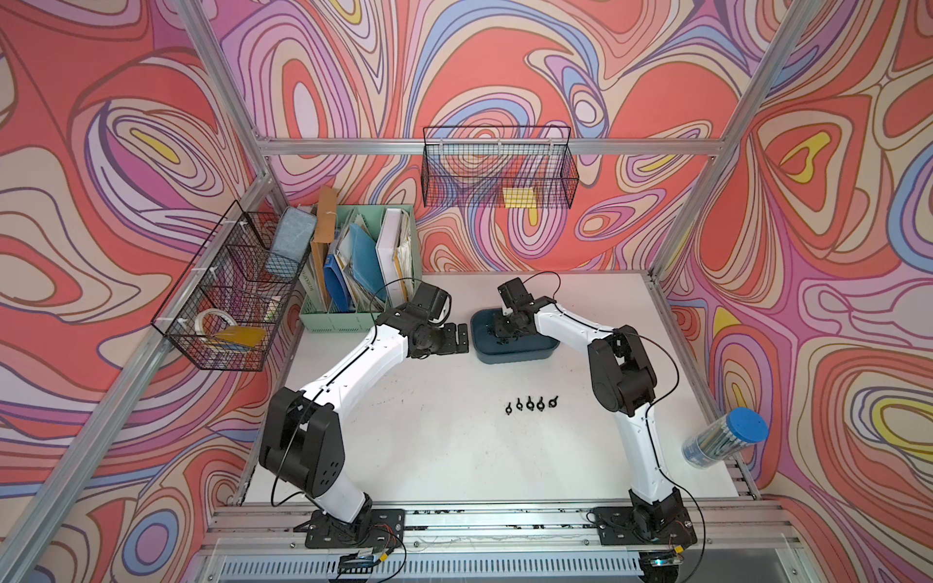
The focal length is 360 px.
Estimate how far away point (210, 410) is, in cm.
77.4
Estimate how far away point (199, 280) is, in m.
0.690
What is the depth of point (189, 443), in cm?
71.6
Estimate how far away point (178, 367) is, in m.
0.688
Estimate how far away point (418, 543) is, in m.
0.735
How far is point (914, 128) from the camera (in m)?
0.533
